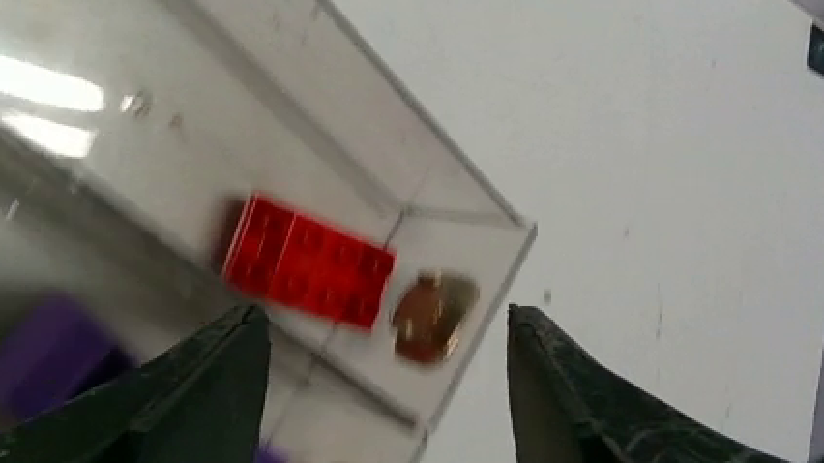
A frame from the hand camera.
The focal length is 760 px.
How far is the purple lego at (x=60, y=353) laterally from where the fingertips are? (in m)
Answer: left 0.089
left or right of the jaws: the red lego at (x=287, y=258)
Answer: left
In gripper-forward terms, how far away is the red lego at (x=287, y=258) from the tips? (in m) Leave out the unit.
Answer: 0.069
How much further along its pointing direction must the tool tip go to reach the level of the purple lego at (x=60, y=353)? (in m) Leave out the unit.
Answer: 0.021
